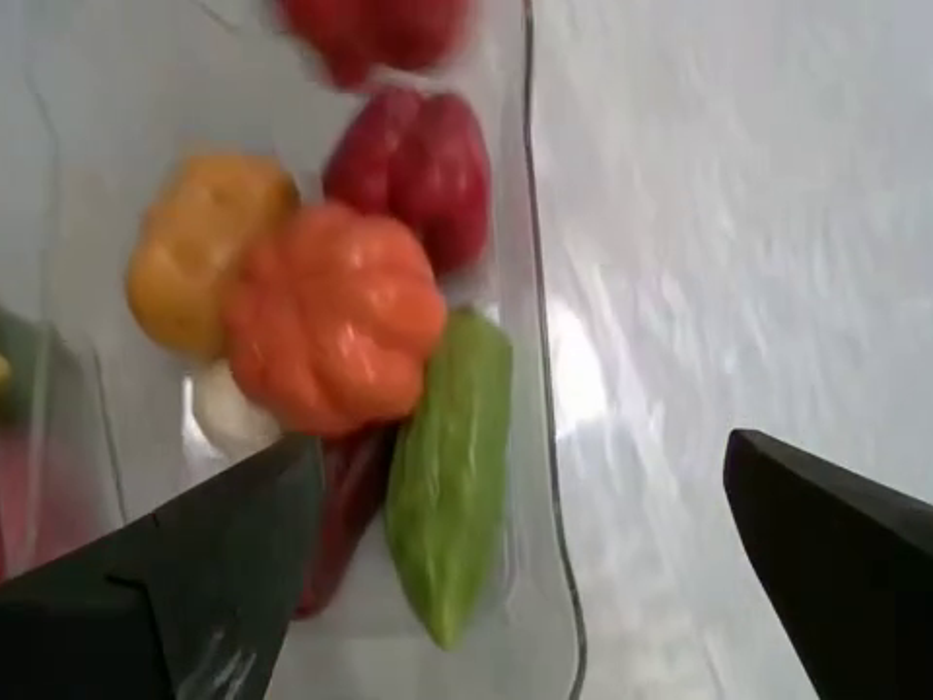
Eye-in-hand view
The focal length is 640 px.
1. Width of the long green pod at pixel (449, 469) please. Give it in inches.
The estimated width of the long green pod at pixel (449, 469) is 1.8 in.
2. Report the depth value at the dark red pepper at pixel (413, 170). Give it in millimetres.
From the viewpoint of this photo, the dark red pepper at pixel (413, 170) is 249 mm away.
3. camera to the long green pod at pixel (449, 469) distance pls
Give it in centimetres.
The camera is separated from the long green pod at pixel (449, 469) by 24.1 cm.
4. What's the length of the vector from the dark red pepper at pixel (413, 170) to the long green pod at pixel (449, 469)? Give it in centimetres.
The estimated distance from the long green pod at pixel (449, 469) to the dark red pepper at pixel (413, 170) is 11.7 cm.
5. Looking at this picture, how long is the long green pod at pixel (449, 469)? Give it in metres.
A ruler laid along the long green pod at pixel (449, 469) would read about 0.131 m.
